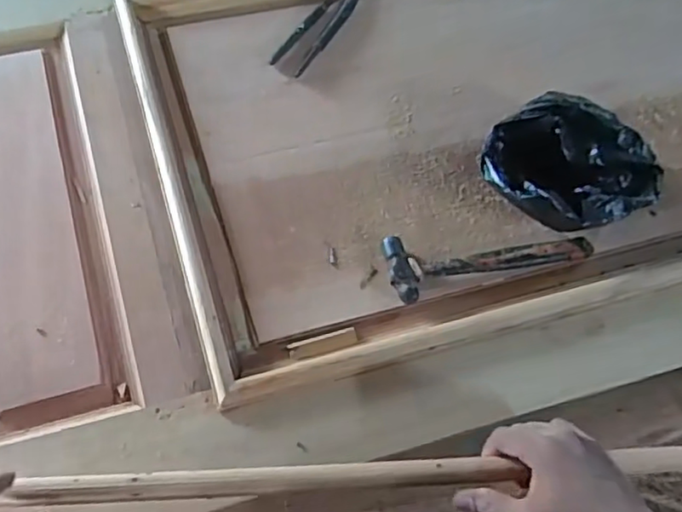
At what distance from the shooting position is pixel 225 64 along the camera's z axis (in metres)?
0.809

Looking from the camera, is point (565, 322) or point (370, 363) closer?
point (370, 363)

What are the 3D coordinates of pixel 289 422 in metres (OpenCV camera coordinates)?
(-0.056, 0.167, 0.609)

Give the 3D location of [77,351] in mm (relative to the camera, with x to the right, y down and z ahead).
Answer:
(-282, 102, 609)

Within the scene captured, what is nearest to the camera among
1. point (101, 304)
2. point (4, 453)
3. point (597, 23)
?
point (4, 453)

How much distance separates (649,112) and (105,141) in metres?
0.751

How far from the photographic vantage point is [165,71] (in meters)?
0.790

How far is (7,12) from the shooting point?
2.597 ft

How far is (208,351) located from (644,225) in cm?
56.1

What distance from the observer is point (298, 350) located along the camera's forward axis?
0.661 meters

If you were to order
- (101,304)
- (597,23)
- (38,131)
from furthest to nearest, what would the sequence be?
(597,23)
(38,131)
(101,304)

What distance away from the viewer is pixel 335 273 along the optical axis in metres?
0.706

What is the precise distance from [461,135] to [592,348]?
30.9 centimetres

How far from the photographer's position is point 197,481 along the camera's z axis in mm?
550

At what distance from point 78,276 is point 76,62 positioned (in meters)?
0.311

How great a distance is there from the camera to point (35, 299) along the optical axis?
62.3cm

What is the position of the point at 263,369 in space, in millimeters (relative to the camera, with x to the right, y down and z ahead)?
(-87, 122, 649)

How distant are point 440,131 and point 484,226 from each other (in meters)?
0.144

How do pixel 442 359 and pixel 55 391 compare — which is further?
pixel 442 359

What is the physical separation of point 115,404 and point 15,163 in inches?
13.09

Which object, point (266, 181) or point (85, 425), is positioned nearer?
point (85, 425)

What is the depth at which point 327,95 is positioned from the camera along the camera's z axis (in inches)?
31.95

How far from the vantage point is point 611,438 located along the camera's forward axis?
2.490ft
